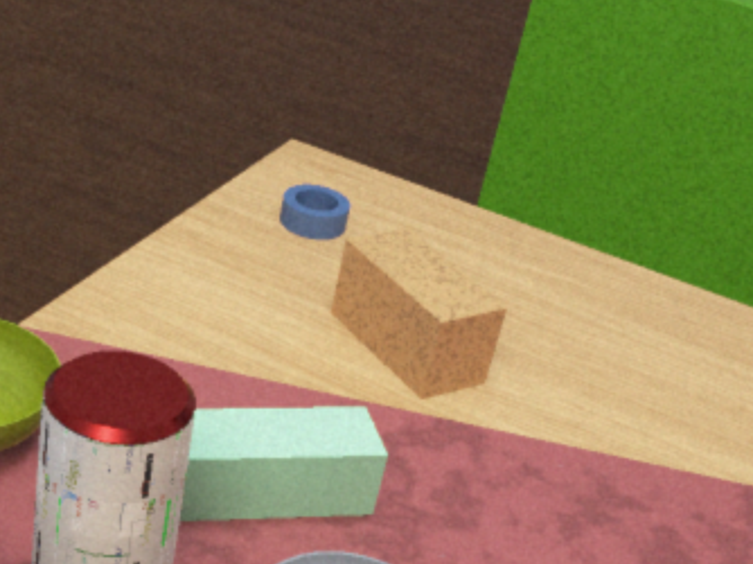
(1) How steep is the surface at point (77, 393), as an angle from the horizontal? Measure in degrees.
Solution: roughly 0 degrees
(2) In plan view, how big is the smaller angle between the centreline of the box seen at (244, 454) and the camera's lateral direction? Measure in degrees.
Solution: roughly 17 degrees
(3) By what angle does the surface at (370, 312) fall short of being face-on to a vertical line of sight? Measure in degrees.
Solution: roughly 90 degrees
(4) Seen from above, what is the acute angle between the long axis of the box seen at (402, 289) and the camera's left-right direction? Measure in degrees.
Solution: roughly 55 degrees
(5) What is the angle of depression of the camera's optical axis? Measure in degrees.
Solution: roughly 29 degrees
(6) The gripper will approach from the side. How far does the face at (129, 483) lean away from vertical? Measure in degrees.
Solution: roughly 0 degrees
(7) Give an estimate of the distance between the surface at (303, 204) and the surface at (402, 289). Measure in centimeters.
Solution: roughly 20 cm
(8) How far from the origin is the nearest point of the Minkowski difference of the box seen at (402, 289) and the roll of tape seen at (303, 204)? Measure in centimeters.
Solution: roughly 9 cm
